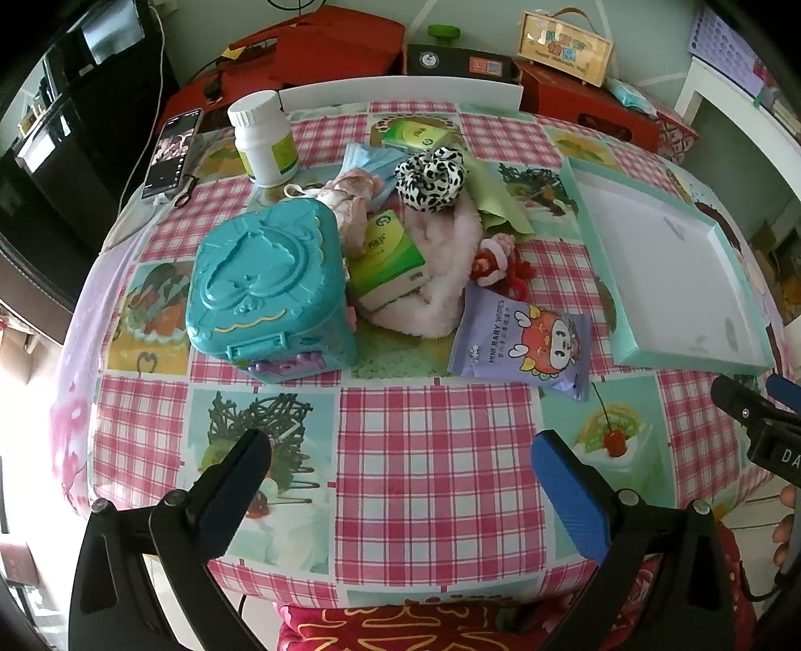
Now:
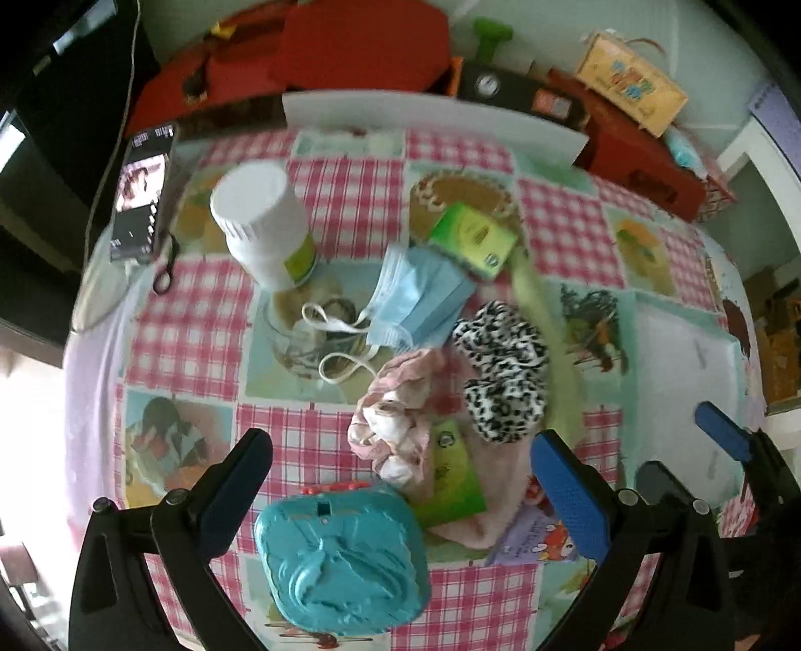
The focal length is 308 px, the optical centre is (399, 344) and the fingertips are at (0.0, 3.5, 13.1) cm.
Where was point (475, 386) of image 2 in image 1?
[404, 179]
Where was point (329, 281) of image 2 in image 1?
[307, 177]
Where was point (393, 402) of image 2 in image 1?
[335, 188]
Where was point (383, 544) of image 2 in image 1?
[299, 219]
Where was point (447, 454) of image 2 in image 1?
[384, 229]
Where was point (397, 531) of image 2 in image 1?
[311, 208]
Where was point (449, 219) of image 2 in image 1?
[395, 127]
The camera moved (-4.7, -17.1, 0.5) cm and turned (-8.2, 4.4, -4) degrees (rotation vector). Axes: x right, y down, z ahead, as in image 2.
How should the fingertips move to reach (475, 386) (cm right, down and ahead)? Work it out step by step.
In image 1: (404, 179)
Lens distortion: too large to triangulate
Depth ≈ 17.4 cm
Right of the camera ≈ 4.4 cm
Down from the camera ≈ 2.5 cm
From the fingertips = (right, down, depth) - fingertips = (4.4, 2.5, 17.4) - (0.0, 3.5, 13.1) = (4.4, -1.0, 4.3) cm
If I closed now, would that point be between the fingertips? no
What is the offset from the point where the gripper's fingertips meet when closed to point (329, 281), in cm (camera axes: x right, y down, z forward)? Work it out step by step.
In image 1: (307, 177)
Lens distortion: too large to triangulate
Depth ≈ 23.9 cm
Right of the camera ≈ -5.6 cm
Down from the camera ≈ -5.0 cm
From the fingertips = (right, down, depth) - fingertips = (-5.6, -5.0, 23.9) - (0.0, 3.5, 13.1) = (-5.6, -8.5, 10.8) cm
If I closed now, would that point be between the fingertips? no
